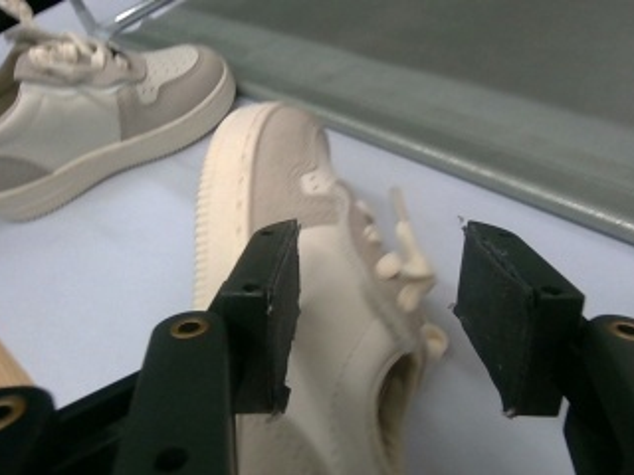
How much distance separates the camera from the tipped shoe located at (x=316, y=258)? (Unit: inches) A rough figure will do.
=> 5 inches or so.
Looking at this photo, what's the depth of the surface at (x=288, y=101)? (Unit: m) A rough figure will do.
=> I'd estimate 0.28 metres.
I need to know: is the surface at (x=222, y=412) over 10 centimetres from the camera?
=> no
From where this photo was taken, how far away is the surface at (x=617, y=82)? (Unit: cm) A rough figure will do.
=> I'd estimate 23 centimetres.
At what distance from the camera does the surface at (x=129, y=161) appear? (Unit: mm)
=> The surface at (x=129, y=161) sits about 263 millimetres away.
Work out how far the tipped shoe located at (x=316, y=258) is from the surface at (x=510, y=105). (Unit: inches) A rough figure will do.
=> Somewhere around 7 inches.
